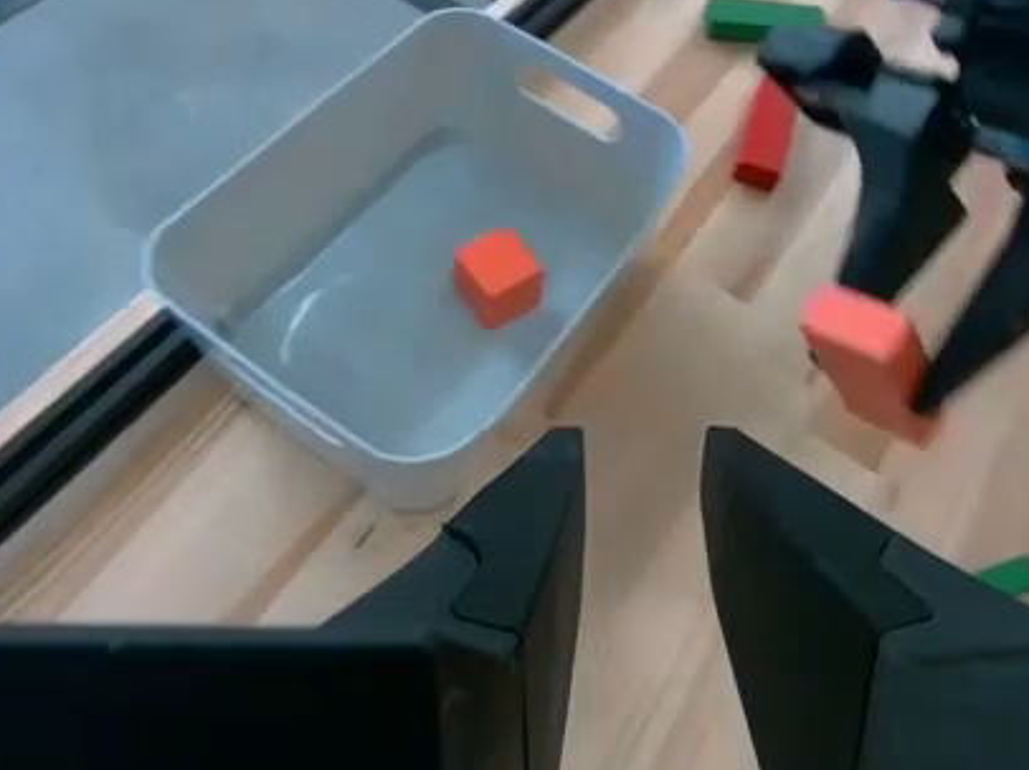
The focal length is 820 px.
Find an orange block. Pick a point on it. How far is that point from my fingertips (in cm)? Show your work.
Where the fingertips would meet: pixel (656, 470), depth ≈ 11.0 cm
Orange block: pixel (492, 269), depth ≈ 36.0 cm
Forward = object depth - fingertip depth = 36.0 - 11.0 = 25.0 cm
Right of the fingertips ≈ -4.8 cm
Down from the fingertips ≈ -4.4 cm
Distance = √(forward² + right² + down²) = √(25.0² + (-4.8)² + (-4.4)²) = 25.8 cm
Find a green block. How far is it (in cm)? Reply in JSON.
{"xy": [741, 16], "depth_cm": 50.3}
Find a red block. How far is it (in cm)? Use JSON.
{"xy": [769, 127], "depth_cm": 45.7}
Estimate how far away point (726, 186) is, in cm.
44.7
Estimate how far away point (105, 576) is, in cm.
30.3
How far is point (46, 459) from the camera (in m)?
0.308
